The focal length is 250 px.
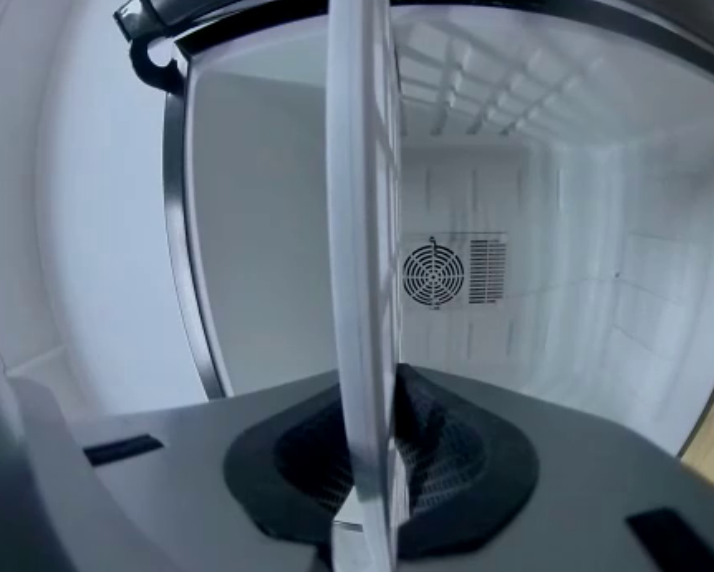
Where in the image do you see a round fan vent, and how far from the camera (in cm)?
(433,272), 31.6 cm

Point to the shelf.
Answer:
(361, 159)

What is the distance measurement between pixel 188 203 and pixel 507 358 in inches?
16.23

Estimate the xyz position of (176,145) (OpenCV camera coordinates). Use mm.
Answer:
(-112, -79, 121)

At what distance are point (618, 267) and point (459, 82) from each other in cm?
31.8

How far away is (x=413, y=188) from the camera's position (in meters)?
0.29

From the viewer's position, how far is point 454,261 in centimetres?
30.7

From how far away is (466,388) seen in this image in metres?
0.08

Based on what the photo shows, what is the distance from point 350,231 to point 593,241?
15.08 inches

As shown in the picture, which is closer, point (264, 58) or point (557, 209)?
point (264, 58)

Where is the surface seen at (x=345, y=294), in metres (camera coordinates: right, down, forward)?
(-0.003, 0.002, 0.065)

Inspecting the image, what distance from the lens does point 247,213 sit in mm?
160

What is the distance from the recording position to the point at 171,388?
612mm

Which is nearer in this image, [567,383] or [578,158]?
[578,158]

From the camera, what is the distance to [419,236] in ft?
1.00

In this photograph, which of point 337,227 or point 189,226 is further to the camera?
point 189,226

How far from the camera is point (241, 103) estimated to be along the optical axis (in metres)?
0.13

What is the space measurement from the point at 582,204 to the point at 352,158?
372 mm

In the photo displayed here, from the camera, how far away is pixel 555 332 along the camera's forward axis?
307 mm
